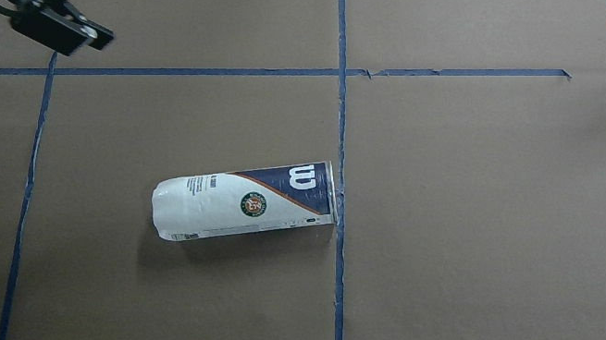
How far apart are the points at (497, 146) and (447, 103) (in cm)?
8.9
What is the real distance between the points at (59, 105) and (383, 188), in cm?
45.1
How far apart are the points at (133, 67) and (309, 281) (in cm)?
38.5
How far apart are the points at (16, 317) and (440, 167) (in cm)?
55.4
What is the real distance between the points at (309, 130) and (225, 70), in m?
0.15
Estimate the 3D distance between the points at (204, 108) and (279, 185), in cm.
19.3
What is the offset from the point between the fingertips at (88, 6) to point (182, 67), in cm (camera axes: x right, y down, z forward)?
2.4, 2.8, 25.9
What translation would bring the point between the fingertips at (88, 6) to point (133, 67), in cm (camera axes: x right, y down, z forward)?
-4.4, 2.9, 25.7
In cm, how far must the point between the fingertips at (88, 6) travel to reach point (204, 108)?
26.3
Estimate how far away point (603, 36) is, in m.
0.93
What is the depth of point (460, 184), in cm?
84.1
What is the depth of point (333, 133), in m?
0.86
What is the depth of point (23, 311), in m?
0.78
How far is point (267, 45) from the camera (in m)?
0.91
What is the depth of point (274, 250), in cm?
81.1
